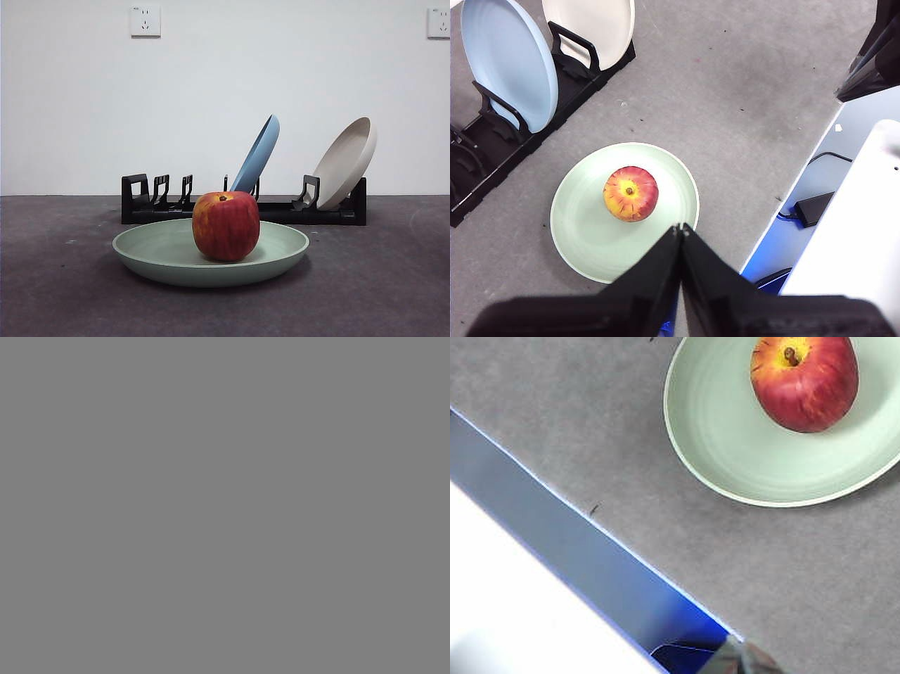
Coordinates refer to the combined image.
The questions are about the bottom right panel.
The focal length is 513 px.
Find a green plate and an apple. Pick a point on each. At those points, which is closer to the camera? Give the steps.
Green plate: pixel (733, 428), depth ~ 39.8 cm
Apple: pixel (805, 370), depth ~ 32.3 cm
Comparison: 32.3 < 39.8
Closer: apple
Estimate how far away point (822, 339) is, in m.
0.322
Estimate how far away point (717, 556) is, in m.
0.370
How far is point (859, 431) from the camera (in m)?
0.368
